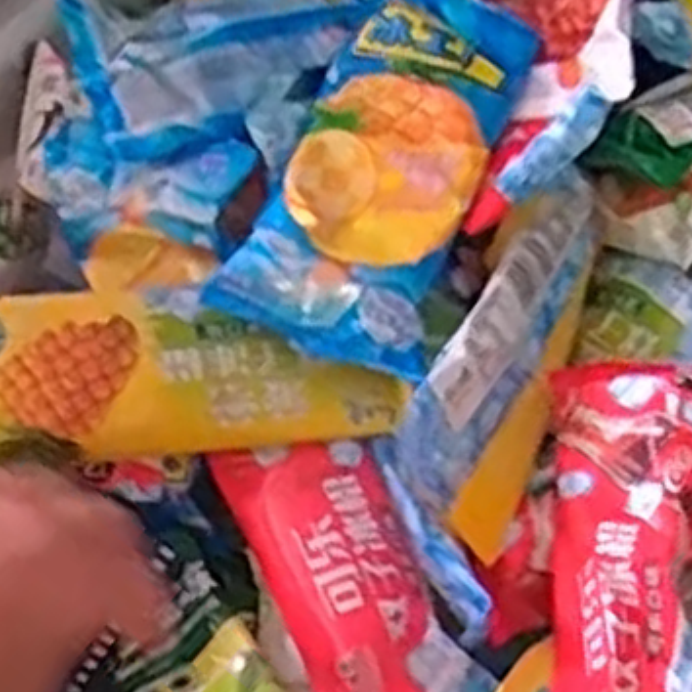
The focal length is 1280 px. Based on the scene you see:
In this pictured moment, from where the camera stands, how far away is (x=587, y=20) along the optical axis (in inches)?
23.22

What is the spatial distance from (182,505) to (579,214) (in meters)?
0.22

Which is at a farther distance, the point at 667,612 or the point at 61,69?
the point at 61,69

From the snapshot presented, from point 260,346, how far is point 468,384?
8.4 centimetres

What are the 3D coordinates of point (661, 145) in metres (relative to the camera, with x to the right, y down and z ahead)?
(0.136, -0.085, 0.572)

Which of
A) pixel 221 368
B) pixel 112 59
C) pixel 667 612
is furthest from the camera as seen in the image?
pixel 112 59

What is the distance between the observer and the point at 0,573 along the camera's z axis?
35.4 centimetres

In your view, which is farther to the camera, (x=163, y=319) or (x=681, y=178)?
(x=681, y=178)

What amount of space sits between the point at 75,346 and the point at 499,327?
16.9cm

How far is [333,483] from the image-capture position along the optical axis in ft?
1.65

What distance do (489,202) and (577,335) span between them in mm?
80

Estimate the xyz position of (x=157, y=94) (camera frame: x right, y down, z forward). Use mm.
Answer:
(-80, -105, 550)

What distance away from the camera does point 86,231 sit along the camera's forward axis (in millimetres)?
556

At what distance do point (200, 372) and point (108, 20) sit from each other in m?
0.17

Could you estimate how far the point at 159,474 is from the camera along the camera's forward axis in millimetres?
517

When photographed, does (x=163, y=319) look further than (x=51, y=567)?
Yes

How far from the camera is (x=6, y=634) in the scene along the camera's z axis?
0.35 meters

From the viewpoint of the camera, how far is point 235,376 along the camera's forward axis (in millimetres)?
505

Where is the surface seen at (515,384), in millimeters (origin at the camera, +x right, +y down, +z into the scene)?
(69, 16, 529)

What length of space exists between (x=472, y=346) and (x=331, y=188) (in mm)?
92

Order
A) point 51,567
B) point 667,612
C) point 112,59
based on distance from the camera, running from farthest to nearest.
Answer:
point 112,59 → point 667,612 → point 51,567

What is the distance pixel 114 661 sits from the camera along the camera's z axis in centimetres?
49.7

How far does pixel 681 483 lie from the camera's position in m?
0.48
